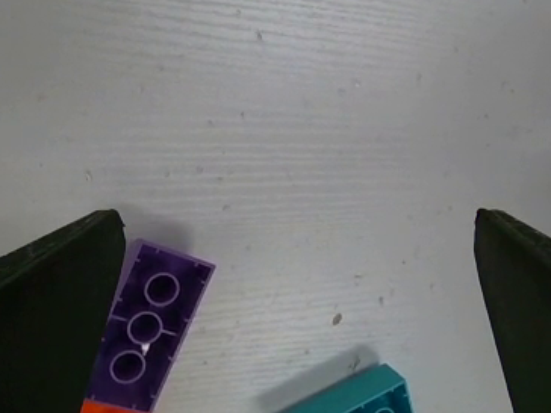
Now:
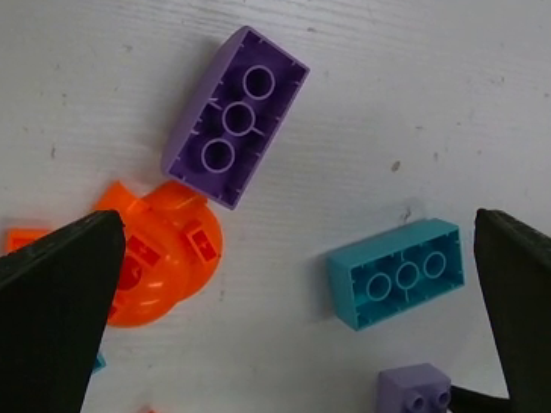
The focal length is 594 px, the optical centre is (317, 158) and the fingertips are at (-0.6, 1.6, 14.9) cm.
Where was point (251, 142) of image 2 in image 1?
[163, 344]
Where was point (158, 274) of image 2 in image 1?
out of view
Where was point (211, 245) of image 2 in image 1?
out of view
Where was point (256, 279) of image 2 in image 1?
out of view
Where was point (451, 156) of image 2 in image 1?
[400, 296]
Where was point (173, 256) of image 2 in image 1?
out of view
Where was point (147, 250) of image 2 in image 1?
out of view
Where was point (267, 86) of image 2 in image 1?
[172, 290]
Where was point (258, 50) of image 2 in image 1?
[157, 259]
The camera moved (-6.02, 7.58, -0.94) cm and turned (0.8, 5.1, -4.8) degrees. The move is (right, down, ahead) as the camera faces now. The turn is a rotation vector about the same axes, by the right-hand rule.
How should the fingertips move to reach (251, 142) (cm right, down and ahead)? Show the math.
Match in image 1: (163, 344)
Lens distortion: small
Without the rotation = (163, 344) rotated by (-0.8, -5.1, 4.8) degrees = (88, 342)
Disparity in y = 342 − 142 = 200 px
Pixels from centre = 342 − 158 = 184 px
Depth = (focal length × move down − pixels from centre × move ahead) / disparity = (594 × 7.58 − 184 × (-0.94)) / 200 = (4502.52 − (-172.96)) / 200 = 4675.48 / 200 = 23.4 cm
Right of the camera = (x − centre x) × depth / focal length = (251 − 317) × 23.4 / 594 = -2.6 cm
Down from the camera = (y − centre y) × depth / focal length = (142 − 158) × 23.4 / 594 = -0.6 cm
From the fingertips = (right, down, depth) − fingertips = (-2.6, -0.6, 23.4) − (-0.6, 1.6, 14.9) = (-2.0, -2.2, 8.5) cm
Between the fingers? no
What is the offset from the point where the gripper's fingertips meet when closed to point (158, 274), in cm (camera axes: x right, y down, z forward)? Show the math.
Match in image 1: out of view, so can't triangulate
Depth by eye ≈ 22.1 cm
Right of the camera = (x − centre x) × depth / focal length = (158 − 317) × 22.1 / 594 = -5.9 cm
Down from the camera = (y − centre y) × depth / focal length = (274 − 158) × 22.1 / 594 = 4.3 cm
From the fingertips = (right, down, depth) − fingertips = (-5.9, 4.3, 22.1) − (-0.6, 1.6, 14.9) = (-5.3, 2.7, 7.2) cm
Between the fingers? no
